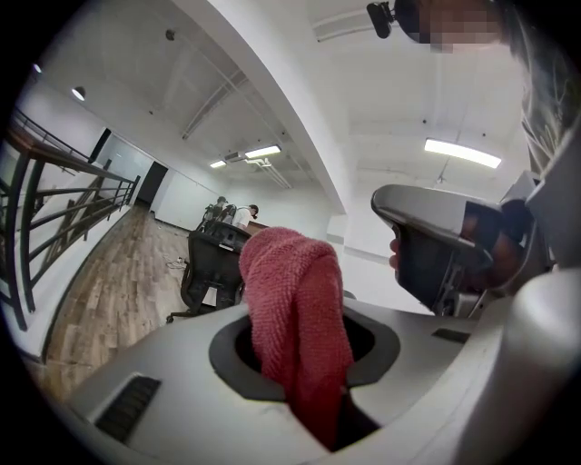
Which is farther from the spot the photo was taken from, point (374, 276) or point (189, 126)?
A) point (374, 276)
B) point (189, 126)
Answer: B
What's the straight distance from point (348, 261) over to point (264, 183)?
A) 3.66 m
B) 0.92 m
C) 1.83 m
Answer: A
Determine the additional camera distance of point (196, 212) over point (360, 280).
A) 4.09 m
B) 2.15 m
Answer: B
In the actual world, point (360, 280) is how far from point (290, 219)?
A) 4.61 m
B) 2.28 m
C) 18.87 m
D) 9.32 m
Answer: B
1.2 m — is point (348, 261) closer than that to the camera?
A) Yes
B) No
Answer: B
